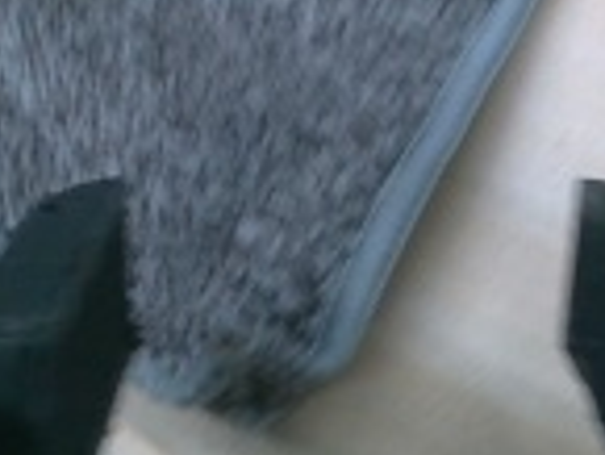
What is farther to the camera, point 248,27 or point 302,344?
point 248,27

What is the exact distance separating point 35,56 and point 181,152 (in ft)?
0.13

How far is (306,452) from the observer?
13.3cm

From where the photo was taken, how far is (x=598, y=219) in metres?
0.09

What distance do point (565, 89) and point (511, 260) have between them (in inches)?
1.24

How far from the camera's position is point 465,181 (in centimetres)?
14.5

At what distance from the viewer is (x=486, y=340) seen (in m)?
0.13

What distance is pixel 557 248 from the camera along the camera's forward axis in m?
0.14

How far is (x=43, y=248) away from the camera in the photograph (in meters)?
0.08

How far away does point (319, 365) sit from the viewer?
137 millimetres

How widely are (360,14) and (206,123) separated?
0.112ft

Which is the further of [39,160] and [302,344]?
[39,160]

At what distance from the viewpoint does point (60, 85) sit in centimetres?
17.0

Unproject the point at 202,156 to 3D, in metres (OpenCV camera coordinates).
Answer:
(-0.018, -0.013, 0.157)

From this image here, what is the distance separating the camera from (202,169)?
0.16 meters

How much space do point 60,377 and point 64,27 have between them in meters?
0.12

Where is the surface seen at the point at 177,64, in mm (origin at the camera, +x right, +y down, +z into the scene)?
(-23, -30, 167)

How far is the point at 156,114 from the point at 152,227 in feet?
0.07

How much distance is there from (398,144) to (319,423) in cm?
4.8

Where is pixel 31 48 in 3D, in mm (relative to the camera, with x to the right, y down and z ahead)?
(-53, -35, 174)
